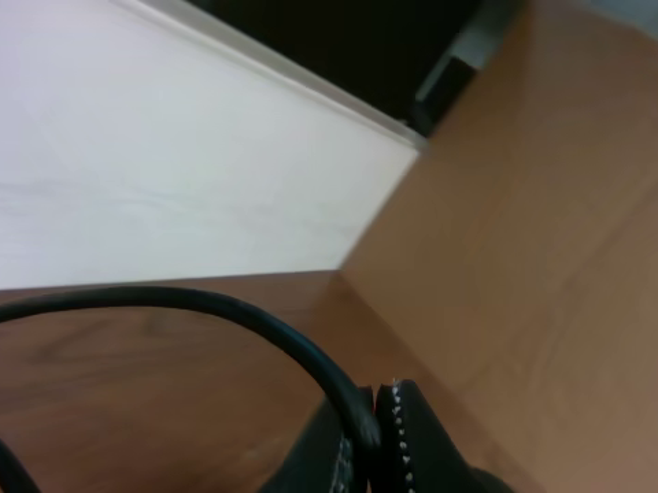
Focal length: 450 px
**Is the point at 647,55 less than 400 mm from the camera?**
no

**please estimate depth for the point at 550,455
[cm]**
83.2 cm

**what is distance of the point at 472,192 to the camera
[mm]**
915 mm

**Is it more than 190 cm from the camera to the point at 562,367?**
no

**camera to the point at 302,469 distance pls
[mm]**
62 mm

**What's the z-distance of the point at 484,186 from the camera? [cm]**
89.8 cm

